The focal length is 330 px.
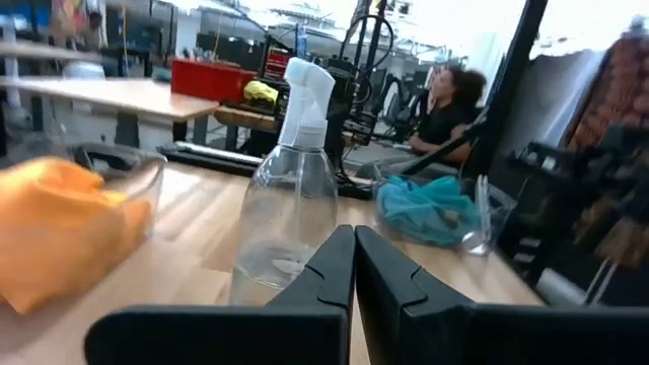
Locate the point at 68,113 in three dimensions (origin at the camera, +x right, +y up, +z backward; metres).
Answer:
(-2.714, 0.762, -3.414)

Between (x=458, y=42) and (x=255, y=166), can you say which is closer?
(x=255, y=166)

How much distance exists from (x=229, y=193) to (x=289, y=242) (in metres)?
0.432

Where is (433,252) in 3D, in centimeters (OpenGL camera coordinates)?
(18.8, -11.9, -57.9)

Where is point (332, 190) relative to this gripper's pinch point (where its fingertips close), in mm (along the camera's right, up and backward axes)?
(-6, 15, -162)

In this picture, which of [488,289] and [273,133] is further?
[273,133]

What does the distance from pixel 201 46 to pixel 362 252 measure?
4.710 m

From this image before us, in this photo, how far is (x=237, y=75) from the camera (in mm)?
2029

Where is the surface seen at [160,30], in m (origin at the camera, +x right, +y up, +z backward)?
(-2.079, 1.936, -4.075)

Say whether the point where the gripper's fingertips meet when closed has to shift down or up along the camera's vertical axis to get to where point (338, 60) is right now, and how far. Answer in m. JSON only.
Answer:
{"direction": "up", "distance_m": 0.264}

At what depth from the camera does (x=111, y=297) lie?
0.334m

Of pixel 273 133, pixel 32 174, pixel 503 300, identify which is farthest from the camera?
pixel 273 133

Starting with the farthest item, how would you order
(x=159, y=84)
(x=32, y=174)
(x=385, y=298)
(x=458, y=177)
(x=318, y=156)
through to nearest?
1. (x=159, y=84)
2. (x=458, y=177)
3. (x=32, y=174)
4. (x=318, y=156)
5. (x=385, y=298)

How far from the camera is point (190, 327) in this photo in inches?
1.34

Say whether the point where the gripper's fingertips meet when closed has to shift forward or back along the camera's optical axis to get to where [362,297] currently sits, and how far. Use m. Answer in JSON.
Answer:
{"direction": "back", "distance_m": 0.021}

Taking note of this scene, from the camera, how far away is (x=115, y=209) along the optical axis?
34.0 cm

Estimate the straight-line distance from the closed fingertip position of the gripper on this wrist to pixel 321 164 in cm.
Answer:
15.7

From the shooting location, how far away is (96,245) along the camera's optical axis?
0.327 m

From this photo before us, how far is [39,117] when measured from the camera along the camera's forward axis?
9.340 feet

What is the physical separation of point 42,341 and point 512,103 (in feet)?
2.709

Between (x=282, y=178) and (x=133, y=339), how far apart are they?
0.717 feet

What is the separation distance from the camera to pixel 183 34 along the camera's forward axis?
411.1cm

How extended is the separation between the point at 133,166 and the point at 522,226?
33.34 inches

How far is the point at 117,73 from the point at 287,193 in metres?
4.673

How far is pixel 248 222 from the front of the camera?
26.6 cm

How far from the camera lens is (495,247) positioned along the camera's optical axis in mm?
655
